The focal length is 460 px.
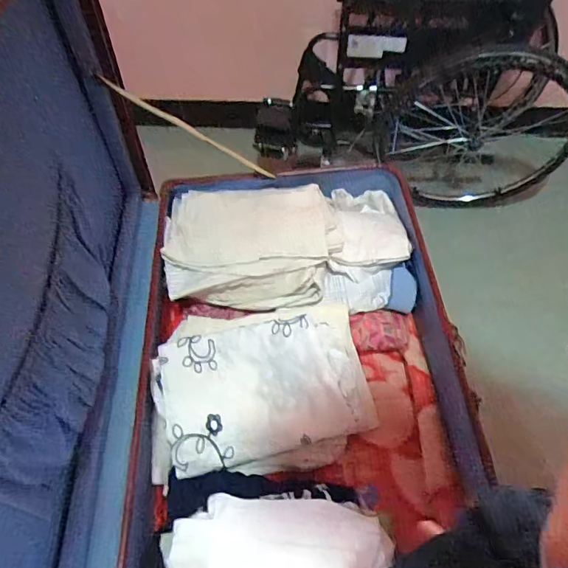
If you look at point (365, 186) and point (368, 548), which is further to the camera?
point (365, 186)

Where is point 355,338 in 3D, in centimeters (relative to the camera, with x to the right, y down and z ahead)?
(11.7, 8.8, 74.7)

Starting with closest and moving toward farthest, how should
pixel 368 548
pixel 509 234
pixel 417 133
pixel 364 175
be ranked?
pixel 368 548 < pixel 364 175 < pixel 417 133 < pixel 509 234

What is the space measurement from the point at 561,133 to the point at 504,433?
918 mm

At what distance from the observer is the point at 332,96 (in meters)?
1.381

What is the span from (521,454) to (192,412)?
3.289 ft

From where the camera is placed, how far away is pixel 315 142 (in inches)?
60.50

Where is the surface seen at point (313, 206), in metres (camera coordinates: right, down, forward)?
(0.052, -0.137, 0.818)

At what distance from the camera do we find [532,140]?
4.617ft

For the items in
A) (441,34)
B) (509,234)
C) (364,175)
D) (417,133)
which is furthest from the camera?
(509,234)

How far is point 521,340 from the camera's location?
1426 mm

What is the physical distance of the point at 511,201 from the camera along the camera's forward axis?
154.2 centimetres

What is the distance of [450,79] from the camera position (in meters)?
1.291

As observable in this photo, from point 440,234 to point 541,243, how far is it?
369 millimetres

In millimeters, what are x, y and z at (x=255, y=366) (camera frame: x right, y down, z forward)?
(-40, 118, 652)

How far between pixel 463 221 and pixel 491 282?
12.34 inches

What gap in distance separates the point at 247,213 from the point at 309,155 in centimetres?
83.3

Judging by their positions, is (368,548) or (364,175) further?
(364,175)

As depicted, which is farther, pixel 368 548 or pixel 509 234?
pixel 509 234

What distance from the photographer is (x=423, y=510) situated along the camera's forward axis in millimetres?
632

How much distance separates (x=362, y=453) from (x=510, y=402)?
835mm

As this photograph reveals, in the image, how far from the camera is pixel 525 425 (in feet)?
4.162

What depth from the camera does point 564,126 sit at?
1.415 metres
